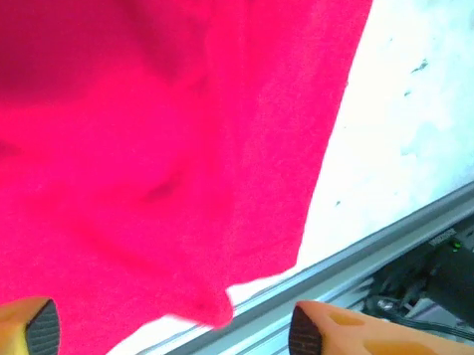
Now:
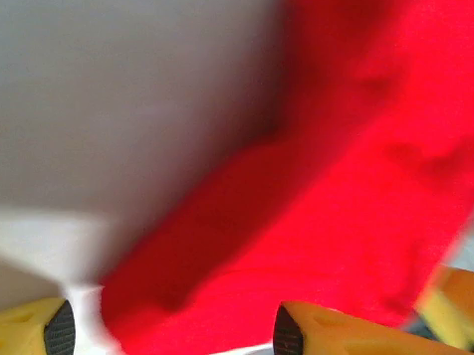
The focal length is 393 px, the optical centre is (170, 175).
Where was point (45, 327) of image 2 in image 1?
on the gripper
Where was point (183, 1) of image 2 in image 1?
out of view
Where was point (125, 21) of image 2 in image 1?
out of view
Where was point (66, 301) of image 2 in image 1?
on the gripper
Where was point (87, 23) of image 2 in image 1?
out of view
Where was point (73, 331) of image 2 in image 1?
on the gripper
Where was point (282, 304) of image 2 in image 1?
on the gripper
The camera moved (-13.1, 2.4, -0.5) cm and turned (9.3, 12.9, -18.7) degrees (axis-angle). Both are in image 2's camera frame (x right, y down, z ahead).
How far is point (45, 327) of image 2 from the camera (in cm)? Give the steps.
Match in image 1: it moves with the camera, so can't triangulate
Depth: about 7.6 cm
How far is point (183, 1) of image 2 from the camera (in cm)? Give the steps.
Match in image 1: out of view, so can't triangulate
Depth: about 7.0 cm
